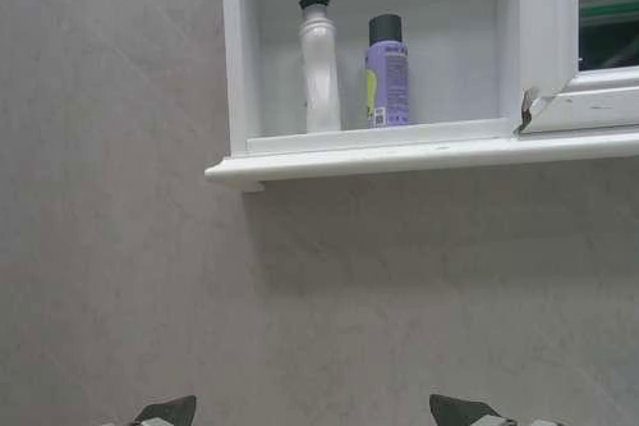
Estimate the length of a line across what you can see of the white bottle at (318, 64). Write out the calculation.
True size ~ 3.2 cm
Edge pixels: (303, 65), (334, 63)
Apparent size = sqrt((334 - 303)**2 + (65 - 63)**2) = 31 px
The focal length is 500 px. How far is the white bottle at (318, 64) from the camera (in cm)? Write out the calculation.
Distance = focal length * true size / apparent size = 500 * 3.2 / 31 = 51.6 cm
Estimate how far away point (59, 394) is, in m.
0.658
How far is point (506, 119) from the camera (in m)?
0.441
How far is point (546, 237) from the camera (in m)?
0.539
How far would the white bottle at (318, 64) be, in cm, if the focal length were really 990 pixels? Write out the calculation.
Distance = focal length * true size / apparent size = 990 * 3.2 / 31 = 102.2 cm
